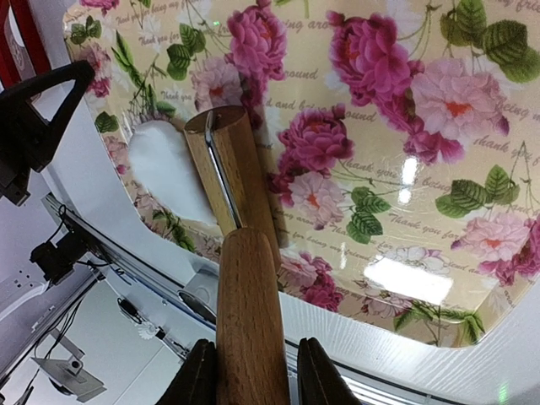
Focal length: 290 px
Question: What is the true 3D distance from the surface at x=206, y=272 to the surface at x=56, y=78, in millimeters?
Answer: about 229 mm

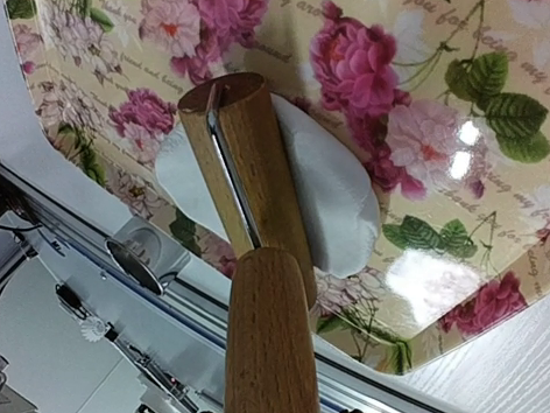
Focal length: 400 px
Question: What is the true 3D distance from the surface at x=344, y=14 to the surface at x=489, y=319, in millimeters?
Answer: about 121 mm

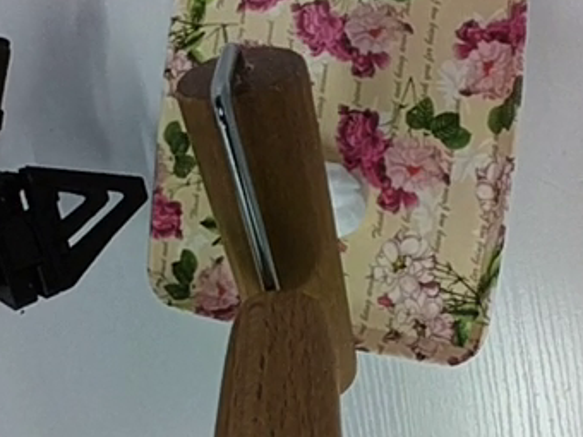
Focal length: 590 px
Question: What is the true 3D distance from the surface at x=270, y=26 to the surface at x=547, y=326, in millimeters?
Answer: about 236 mm

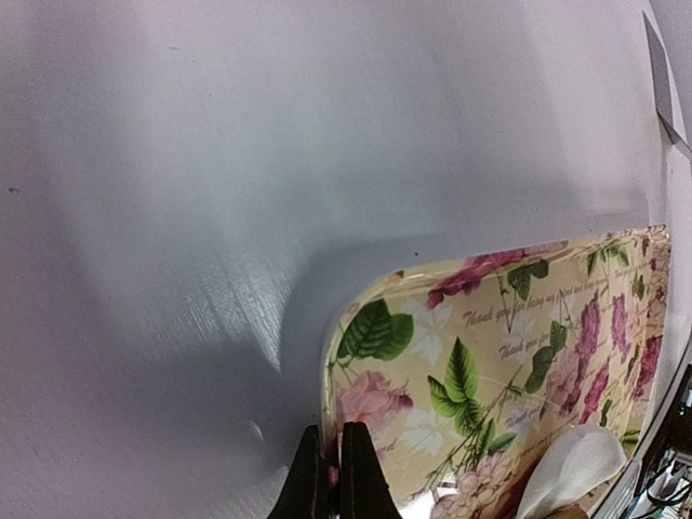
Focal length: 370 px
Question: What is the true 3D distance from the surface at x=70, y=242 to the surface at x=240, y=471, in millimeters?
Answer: about 73 mm

